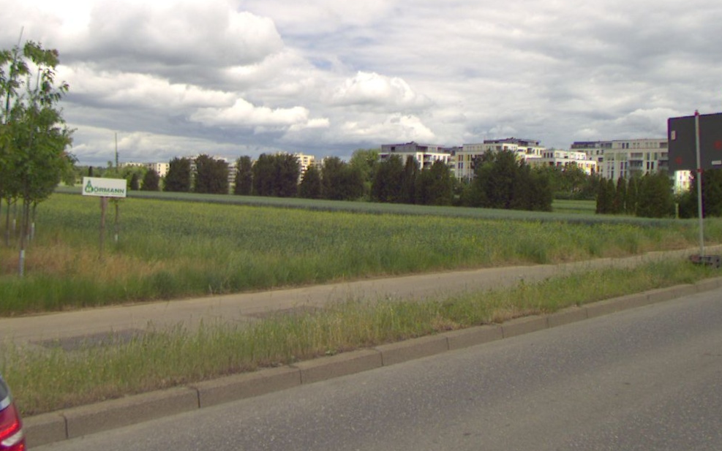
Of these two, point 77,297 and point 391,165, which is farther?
point 391,165

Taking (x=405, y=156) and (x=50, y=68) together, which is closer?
(x=50, y=68)

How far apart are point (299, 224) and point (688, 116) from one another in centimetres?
1732

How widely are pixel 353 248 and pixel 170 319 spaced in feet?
27.8

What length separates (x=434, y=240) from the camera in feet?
75.2

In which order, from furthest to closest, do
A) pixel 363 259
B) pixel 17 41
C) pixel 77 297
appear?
1. pixel 363 259
2. pixel 17 41
3. pixel 77 297

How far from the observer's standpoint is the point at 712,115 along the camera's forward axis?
14529 millimetres

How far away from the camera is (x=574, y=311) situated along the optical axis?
9.30 meters

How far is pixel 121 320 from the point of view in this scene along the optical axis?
1106 cm

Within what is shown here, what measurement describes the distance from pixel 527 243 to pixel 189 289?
1377cm

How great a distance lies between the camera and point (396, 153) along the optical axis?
244ft

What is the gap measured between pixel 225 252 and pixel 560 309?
9.88 metres

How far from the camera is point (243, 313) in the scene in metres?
12.2

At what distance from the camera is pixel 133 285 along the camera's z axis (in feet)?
44.1

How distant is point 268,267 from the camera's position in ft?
52.2

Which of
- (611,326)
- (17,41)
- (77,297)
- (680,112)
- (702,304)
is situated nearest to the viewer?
(611,326)

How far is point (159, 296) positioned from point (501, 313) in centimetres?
756

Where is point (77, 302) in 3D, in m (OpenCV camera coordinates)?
(-4.99, 1.32, 12.31)

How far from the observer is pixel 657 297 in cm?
1118

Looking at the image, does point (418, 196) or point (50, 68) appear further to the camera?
point (418, 196)

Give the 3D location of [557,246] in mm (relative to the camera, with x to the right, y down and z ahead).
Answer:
(6447, 653, 25771)

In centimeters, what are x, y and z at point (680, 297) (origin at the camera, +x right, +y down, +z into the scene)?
(465, 100, 1164)

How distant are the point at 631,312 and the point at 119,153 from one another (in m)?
17.0
